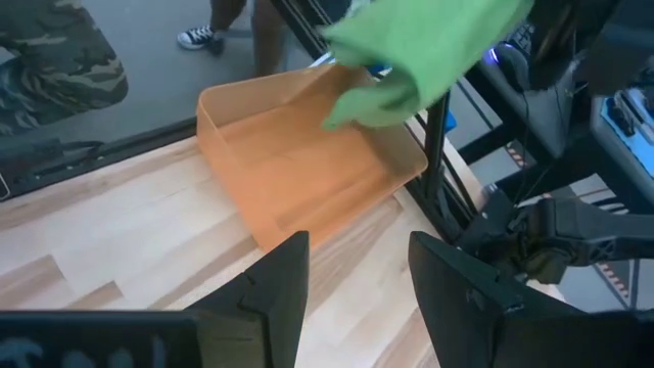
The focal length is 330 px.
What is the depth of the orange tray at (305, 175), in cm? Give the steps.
Physical span ≈ 20.3 cm
Edges: (260, 77), (354, 218)
Span in the image = sqrt((354 - 260)^2 + (218 - 77)^2) = 169 px
Depth = focal length * physical span / span in the image = 330 * 20.3 / 169 = 39.6 cm
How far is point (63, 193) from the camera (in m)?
0.28
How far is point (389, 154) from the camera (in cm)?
49.2
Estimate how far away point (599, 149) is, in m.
0.67
